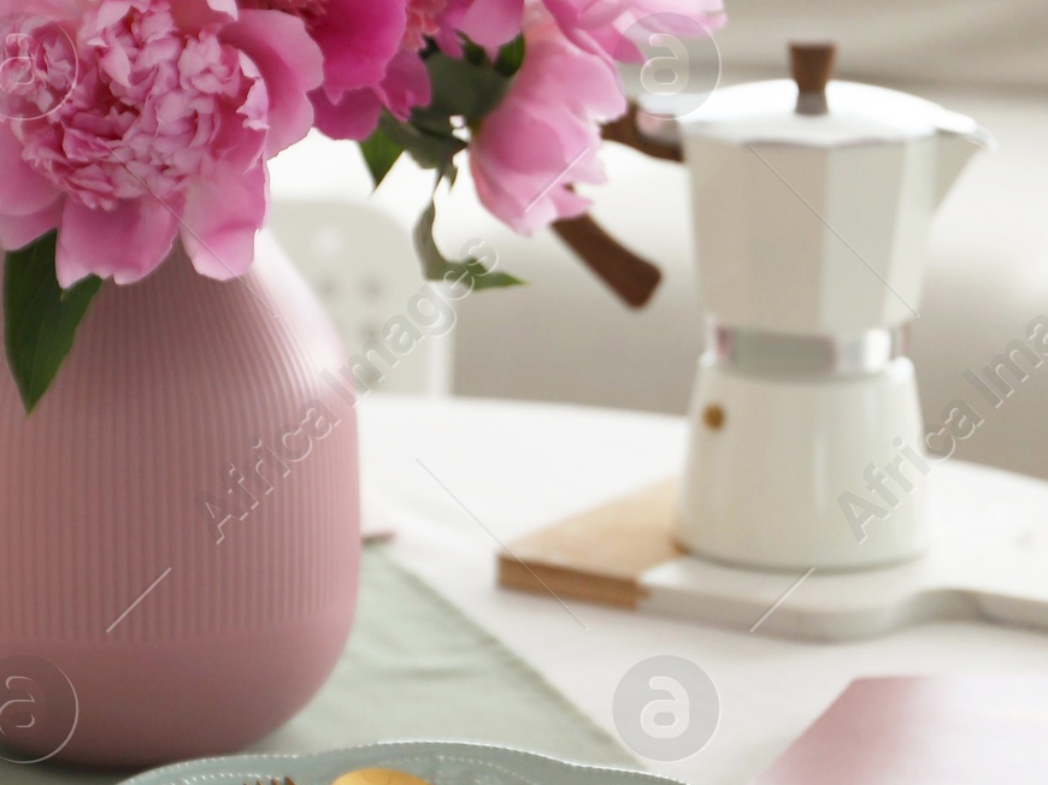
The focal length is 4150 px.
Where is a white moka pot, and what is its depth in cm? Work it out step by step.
Pixel: (813, 319)
Edges: (796, 568), (825, 48)
Size in the image = sqrt((825 - 796)^2 + (568 - 48)^2) = 521 px
True size ≈ 20.9 cm
Depth = focal length * true size / size in the image = 4150 * 20.9 / 521 = 166.5 cm
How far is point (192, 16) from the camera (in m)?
1.27
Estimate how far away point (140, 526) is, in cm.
141.3
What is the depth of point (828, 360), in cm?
166.2
